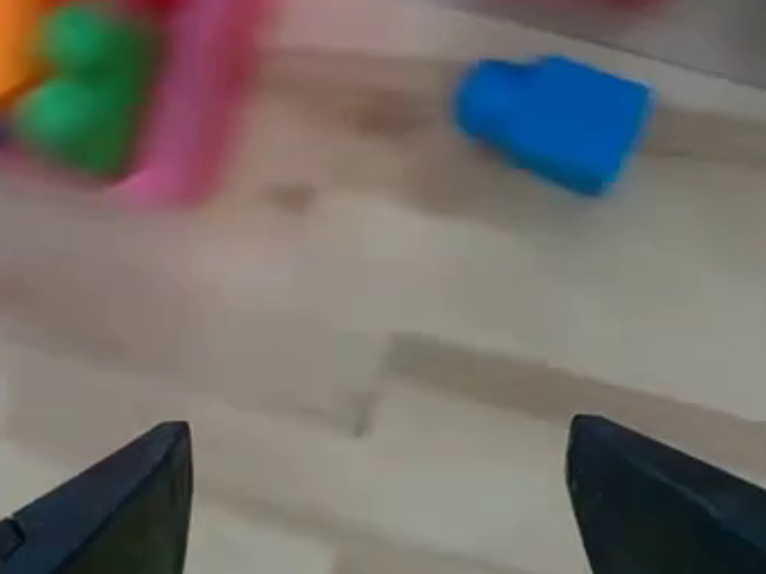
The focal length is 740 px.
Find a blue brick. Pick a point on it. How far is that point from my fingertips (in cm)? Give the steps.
Where the fingertips would meet: pixel (400, 464), depth ≈ 10.9 cm
Blue brick: pixel (553, 118), depth ≈ 23.6 cm
Forward = object depth - fingertip depth = 23.6 - 10.9 = 12.7 cm
Right of the fingertips ≈ 6.2 cm
Down from the fingertips ≈ -9.0 cm
Total distance = √(forward² + right² + down²) = √(12.7² + 6.2² + (-9.0)²) = 16.8 cm
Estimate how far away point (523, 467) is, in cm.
26.6
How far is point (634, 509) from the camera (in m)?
0.094
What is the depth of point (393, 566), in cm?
27.6
